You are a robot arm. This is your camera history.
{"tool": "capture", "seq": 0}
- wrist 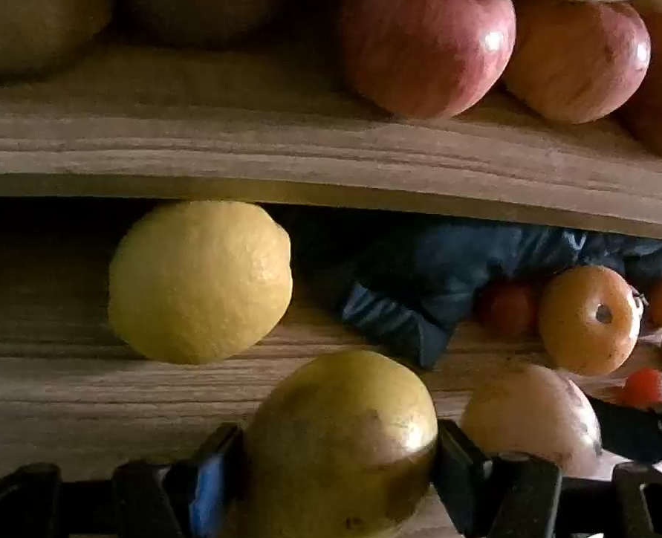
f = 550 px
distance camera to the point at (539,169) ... 0.193 m
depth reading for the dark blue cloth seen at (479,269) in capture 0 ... 0.205 m
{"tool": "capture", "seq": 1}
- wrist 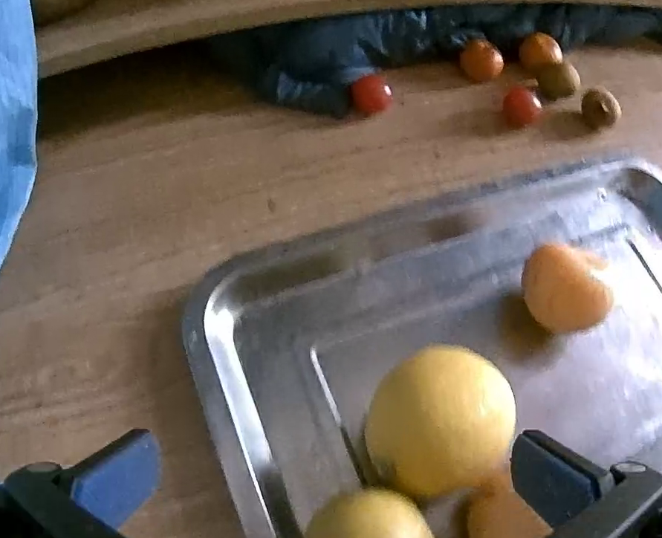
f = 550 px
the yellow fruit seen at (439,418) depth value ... 0.181 m
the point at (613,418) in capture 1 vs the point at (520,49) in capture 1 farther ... the point at (520,49) in capture 1
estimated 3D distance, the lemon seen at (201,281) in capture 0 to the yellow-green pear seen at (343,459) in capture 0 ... 0.067 m
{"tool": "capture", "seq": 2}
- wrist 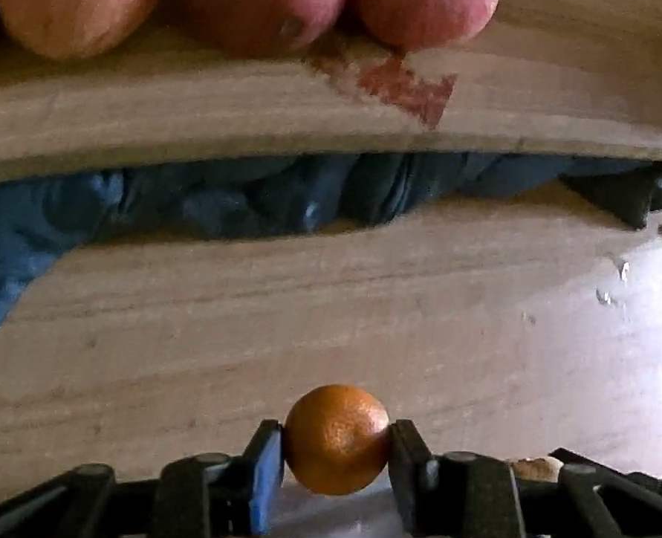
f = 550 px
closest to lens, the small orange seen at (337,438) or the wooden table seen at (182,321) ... the small orange
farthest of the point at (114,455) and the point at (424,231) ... the point at (424,231)
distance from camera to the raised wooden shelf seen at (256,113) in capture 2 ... 0.194 m
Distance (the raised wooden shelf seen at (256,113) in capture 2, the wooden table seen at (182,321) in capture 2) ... 0.087 m
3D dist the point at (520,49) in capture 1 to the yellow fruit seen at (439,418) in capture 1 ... 0.287 m
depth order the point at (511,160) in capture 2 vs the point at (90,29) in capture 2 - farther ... the point at (511,160) in capture 2
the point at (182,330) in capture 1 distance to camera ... 0.234 m
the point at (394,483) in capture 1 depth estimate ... 0.186 m
